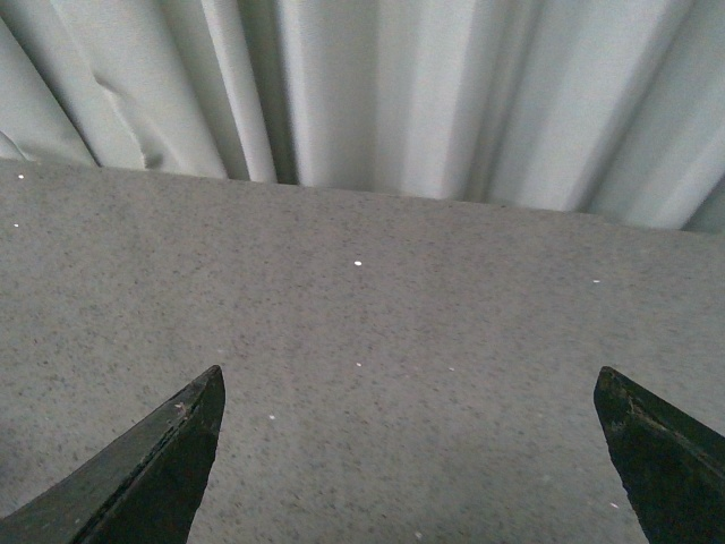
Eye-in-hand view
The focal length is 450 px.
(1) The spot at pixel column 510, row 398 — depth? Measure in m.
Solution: 0.339 meters.
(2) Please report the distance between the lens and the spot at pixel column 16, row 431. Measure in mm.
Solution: 317 millimeters.
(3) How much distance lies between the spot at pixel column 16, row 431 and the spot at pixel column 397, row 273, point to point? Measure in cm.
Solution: 31.6 centimeters.
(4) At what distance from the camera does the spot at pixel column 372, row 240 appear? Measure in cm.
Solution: 44.6 centimeters.
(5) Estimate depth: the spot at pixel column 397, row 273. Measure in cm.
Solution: 41.9 centimeters.
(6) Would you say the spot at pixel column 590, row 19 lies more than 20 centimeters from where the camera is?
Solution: Yes.
